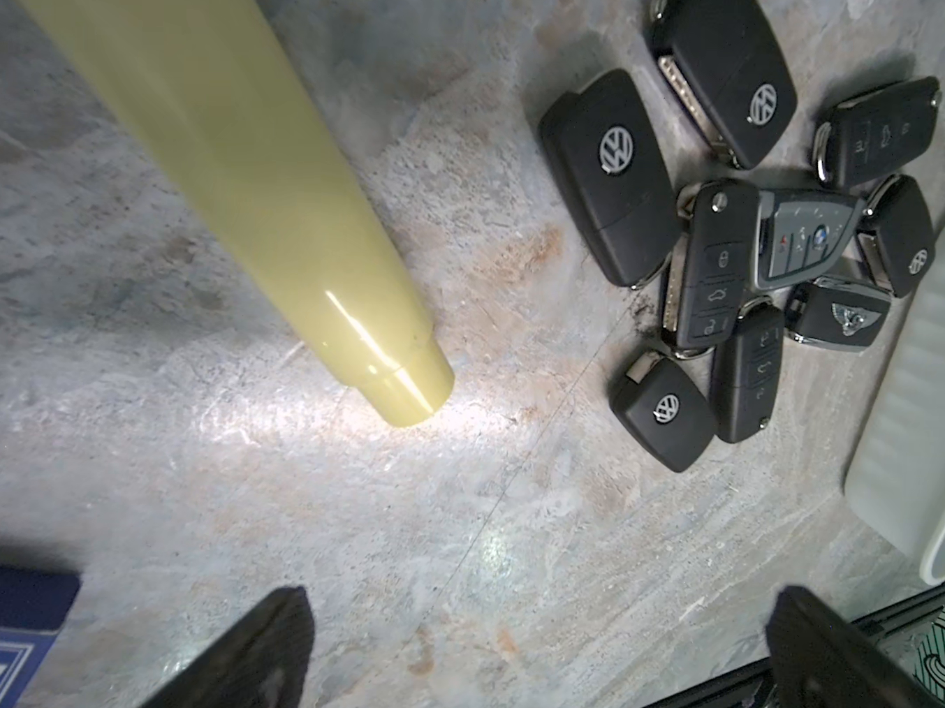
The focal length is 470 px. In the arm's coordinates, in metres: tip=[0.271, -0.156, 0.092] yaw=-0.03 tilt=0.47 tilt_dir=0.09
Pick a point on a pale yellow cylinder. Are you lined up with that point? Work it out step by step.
Pale yellow cylinder: pixel (199, 134)
Where the gripper would land: (427, 405)
Error right in the image ≈ -0.043 m
Error up in the image ≈ 0.083 m
Image right, in the arm's axes = (cos(yaw), sin(yaw)) = (cos(-0.03), sin(-0.03)) = (1.000, -0.030)
Image up, in the arm's axes = (-sin(yaw), cos(yaw)) = (0.030, 1.000)
Move = error right × image right + error up × image up = -0.043 × (1.000, -0.030) + 0.083 × (0.030, 1.000) = (-0.041, 0.084) m
Goal = tip + move = (0.271, -0.156) + (-0.041, 0.084) = (0.230, -0.072) m
Length of the move = √((-0.041)² + 0.084²) = 0.093 m
Lined up (within 0.02 m)? 0.093 ≥ 0.02, so no
